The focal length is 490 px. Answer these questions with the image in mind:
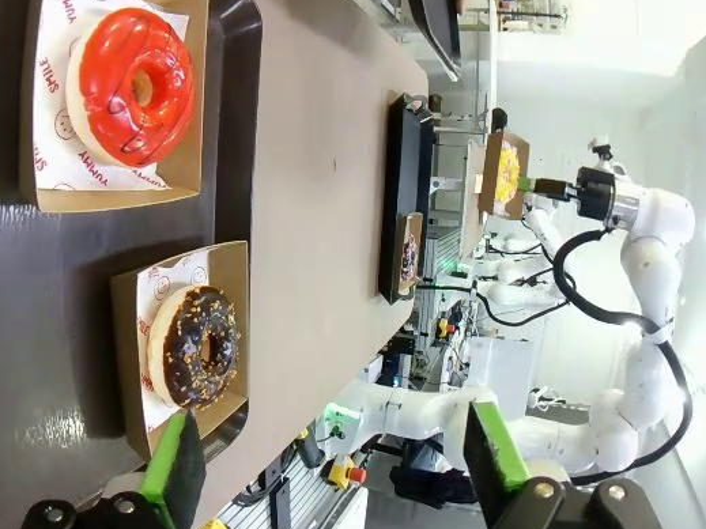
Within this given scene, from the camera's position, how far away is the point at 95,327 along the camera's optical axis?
0.926 feet

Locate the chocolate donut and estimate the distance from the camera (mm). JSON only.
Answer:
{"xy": [191, 344], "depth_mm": 327}

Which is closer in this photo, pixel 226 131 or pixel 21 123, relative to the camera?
pixel 21 123

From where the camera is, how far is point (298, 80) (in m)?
0.505

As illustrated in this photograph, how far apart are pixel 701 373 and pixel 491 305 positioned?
169.0cm

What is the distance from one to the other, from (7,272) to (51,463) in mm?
124

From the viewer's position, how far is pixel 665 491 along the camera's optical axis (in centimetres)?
277.2

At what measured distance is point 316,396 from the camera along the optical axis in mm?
661

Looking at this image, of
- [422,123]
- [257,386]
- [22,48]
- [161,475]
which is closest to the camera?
[161,475]

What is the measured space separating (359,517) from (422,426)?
483 mm

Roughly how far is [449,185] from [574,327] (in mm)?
1752

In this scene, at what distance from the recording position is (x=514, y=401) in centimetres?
238.8

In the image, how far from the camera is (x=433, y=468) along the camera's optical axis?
3294mm

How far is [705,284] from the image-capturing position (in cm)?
293.3

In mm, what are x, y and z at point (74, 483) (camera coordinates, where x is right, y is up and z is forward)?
(-183, -145, 266)

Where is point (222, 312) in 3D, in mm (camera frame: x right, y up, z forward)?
(-99, -37, 366)

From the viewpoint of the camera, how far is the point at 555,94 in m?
4.214

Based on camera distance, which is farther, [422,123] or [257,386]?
[422,123]
